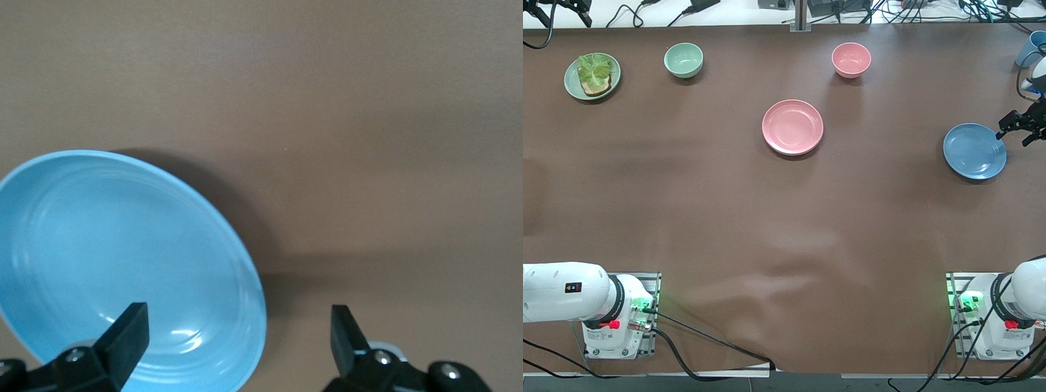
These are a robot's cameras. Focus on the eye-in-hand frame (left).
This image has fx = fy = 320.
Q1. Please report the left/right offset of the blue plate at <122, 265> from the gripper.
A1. left by 3.4 in

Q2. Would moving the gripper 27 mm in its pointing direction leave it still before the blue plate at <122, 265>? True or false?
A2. true

